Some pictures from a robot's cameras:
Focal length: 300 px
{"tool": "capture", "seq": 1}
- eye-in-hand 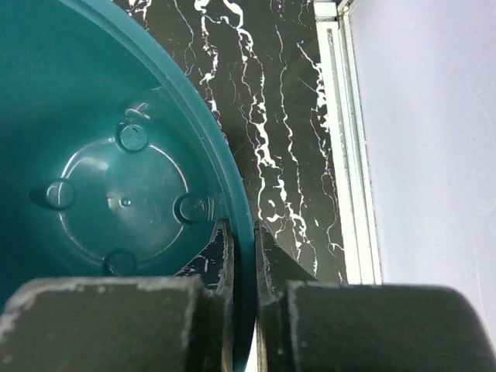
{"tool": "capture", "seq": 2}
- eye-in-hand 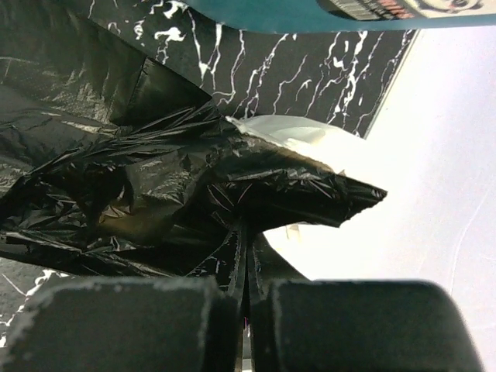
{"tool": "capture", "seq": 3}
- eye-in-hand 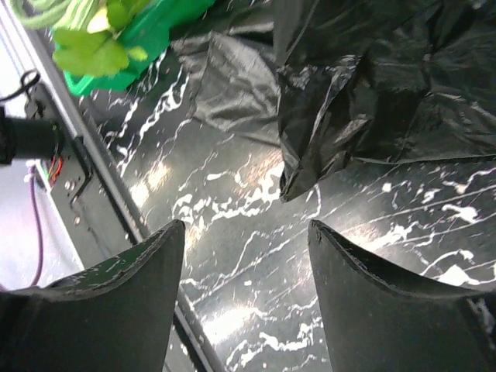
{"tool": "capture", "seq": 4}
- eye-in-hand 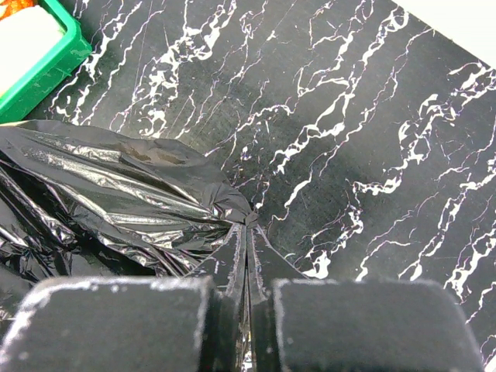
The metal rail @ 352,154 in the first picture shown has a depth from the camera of 0.437 m.
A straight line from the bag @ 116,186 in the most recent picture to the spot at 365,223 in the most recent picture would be 0.351 m long.
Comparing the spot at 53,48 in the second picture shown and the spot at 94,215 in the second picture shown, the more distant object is the spot at 53,48 in the second picture shown.
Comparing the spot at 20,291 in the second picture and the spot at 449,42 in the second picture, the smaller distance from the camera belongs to the spot at 20,291 in the second picture.
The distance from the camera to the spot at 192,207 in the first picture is 0.162 m.
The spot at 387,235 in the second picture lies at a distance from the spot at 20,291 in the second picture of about 0.406 m.
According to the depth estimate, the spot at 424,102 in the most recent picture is 0.410 m from the camera.
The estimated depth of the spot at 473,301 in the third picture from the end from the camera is 0.323 m.
